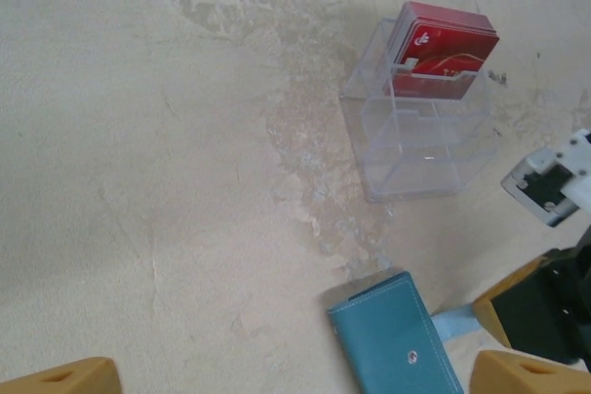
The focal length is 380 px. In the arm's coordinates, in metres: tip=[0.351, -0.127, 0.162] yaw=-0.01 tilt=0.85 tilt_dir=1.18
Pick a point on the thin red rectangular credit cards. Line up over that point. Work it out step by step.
Thin red rectangular credit cards: pixel (441, 47)
Where the gripper would land: (193, 362)
Gap right in the picture ≈ 0.149 m
Gap up in the picture ≈ 0.218 m
Picture right, in the arm's axes = (cos(yaw), sin(yaw)) = (cos(-0.01), sin(-0.01)) = (1.000, -0.010)
Picture up, in the arm's axes = (-sin(yaw), cos(yaw)) = (0.010, 1.000)
Move = gap right × picture right + gap up × picture up = 0.149 × (1.000, -0.010) + 0.218 × (0.010, 1.000) = (0.151, 0.217) m
Goal = tip + move = (0.351, -0.127) + (0.151, 0.217) = (0.502, 0.090) m
Distance to move = √(0.151² + 0.217²) = 0.264 m
Lined up before the move (within 0.02 m)? 0.264 ≥ 0.02, so no
